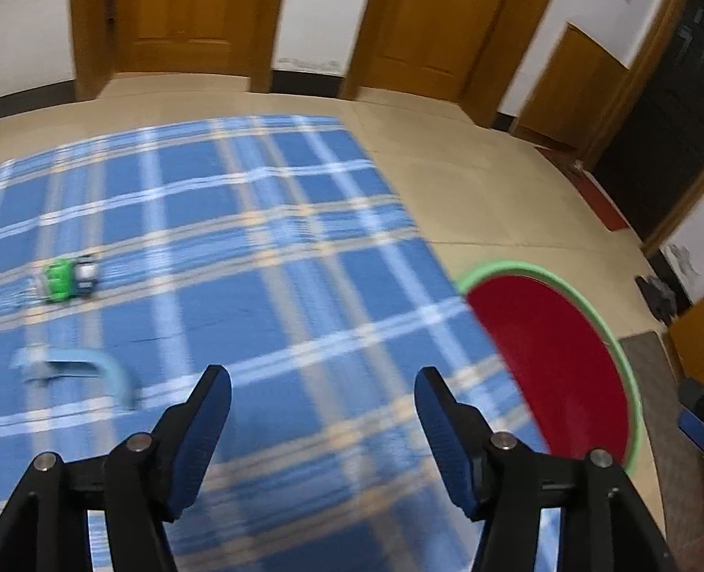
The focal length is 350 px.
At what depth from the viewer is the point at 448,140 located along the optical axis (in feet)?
5.39

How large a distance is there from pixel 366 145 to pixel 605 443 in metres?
1.36

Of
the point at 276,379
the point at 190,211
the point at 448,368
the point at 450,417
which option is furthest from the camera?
the point at 190,211

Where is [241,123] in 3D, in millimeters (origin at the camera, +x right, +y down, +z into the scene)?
(-104, -157, 302)

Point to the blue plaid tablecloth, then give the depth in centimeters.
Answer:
(240, 246), 21.5 centimeters

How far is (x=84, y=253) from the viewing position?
17.8 centimetres

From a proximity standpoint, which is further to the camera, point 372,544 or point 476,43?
point 476,43

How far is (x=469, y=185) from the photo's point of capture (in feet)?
4.65

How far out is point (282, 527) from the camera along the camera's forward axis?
0.13 meters

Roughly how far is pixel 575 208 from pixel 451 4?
1332 mm

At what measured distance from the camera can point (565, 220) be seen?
1545 mm

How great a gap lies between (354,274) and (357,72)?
65.57 inches

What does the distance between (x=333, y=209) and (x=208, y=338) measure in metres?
0.13

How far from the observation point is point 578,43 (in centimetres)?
140.4

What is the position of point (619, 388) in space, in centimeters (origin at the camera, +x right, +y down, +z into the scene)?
(27.9, 10.6, 27.5)

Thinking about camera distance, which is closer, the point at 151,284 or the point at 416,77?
the point at 151,284

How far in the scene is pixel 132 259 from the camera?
0.616ft

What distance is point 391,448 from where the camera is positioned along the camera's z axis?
165 millimetres
